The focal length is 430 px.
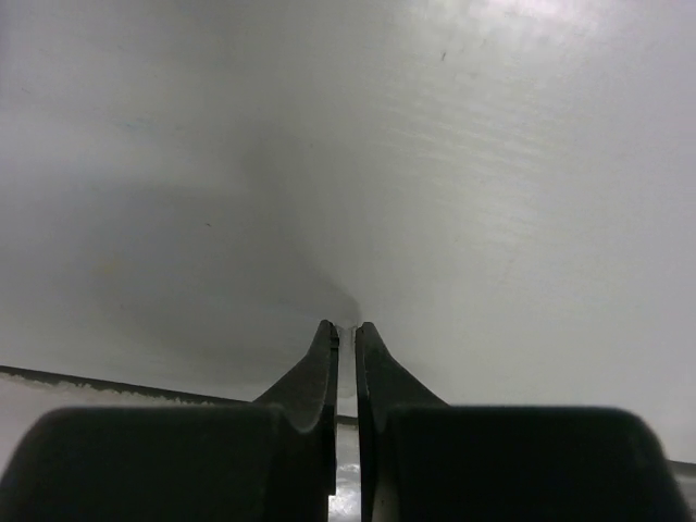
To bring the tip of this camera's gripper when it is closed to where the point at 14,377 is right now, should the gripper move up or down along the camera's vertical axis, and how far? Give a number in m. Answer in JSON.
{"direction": "down", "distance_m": 0.022}

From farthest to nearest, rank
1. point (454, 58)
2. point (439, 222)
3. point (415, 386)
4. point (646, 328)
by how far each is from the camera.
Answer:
point (646, 328)
point (439, 222)
point (454, 58)
point (415, 386)

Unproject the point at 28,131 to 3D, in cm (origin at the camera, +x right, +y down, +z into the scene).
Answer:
(-9.2, -3.8, 12.0)

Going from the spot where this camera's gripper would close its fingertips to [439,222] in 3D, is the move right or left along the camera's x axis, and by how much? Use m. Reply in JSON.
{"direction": "right", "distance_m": 0.030}

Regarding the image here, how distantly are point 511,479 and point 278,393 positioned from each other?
6.0 centimetres

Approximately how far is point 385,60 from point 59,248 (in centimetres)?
12.0

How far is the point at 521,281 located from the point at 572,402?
0.07m

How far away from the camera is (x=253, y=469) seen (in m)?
0.03

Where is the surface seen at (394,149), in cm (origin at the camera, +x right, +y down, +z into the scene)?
(1.2, -3.3, 12.5)

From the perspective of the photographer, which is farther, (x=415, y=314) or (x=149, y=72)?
(x=415, y=314)

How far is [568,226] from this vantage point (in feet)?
0.45

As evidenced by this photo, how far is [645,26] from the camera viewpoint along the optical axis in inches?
4.27

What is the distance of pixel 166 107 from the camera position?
11.7 centimetres

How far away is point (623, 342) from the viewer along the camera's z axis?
164mm

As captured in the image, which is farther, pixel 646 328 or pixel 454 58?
pixel 646 328

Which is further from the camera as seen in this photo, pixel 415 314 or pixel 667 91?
pixel 415 314

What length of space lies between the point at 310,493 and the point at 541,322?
12.7 centimetres

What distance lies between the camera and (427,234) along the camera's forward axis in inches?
5.48

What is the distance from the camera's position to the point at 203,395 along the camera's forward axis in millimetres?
177

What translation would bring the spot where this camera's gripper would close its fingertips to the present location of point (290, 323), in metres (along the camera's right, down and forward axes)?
(-0.021, -0.001, 0.009)

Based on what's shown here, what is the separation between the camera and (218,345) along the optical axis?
0.535ft

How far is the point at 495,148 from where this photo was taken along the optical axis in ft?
0.41

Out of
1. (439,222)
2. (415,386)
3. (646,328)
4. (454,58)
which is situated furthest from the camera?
(646,328)

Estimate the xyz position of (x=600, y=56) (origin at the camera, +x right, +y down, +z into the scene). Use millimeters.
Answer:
(65, -55, 112)

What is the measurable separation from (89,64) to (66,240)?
2.29 inches

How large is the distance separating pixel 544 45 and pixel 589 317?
0.10 m

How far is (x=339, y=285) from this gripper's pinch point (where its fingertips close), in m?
0.02
